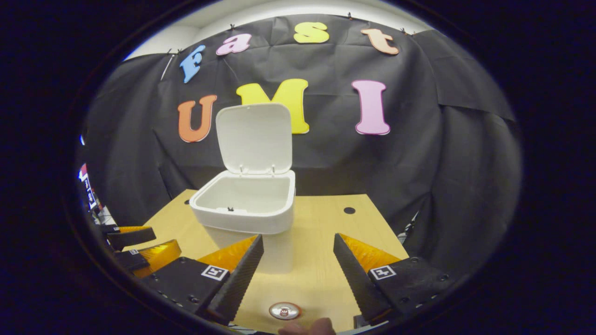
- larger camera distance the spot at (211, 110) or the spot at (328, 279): the spot at (211, 110)
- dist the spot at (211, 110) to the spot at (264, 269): 0.842 m
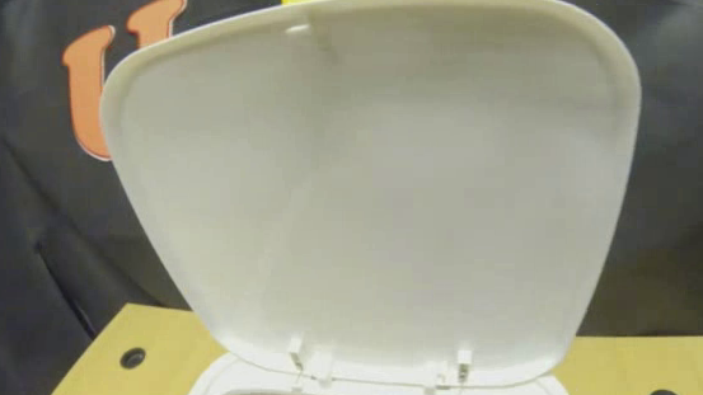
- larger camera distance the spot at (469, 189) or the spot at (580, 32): the spot at (469, 189)
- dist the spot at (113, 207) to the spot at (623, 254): 0.807 m
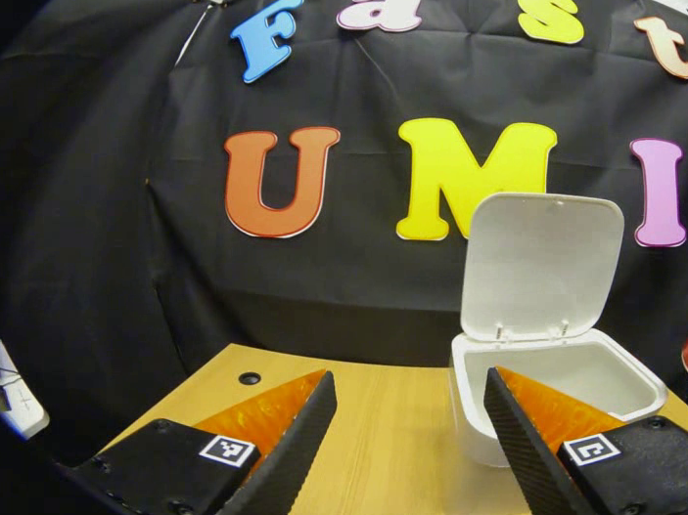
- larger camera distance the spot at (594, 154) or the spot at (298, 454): the spot at (594, 154)
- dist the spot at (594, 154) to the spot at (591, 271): 0.459 m
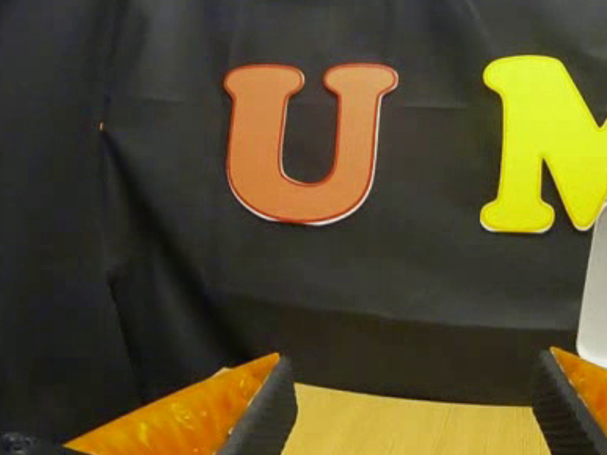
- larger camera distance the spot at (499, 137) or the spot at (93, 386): the spot at (93, 386)
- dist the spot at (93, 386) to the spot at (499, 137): 0.924 m
